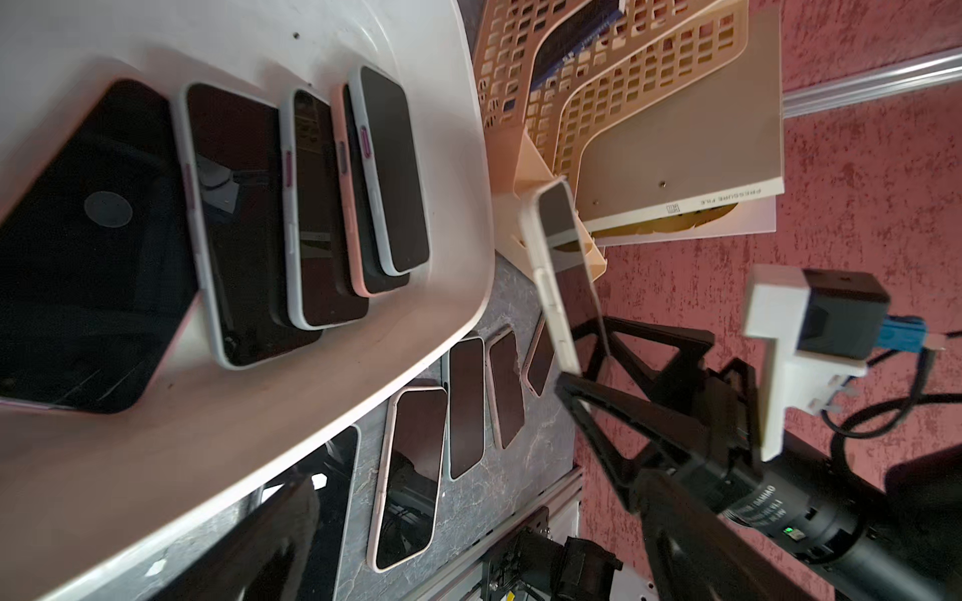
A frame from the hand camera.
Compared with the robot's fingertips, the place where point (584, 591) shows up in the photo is lower.
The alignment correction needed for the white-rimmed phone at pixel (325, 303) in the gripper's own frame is 4.2 inches left and 0.9 inches down.
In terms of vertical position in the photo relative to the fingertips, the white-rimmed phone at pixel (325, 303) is further up.
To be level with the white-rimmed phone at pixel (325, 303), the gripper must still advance 5.9 inches.
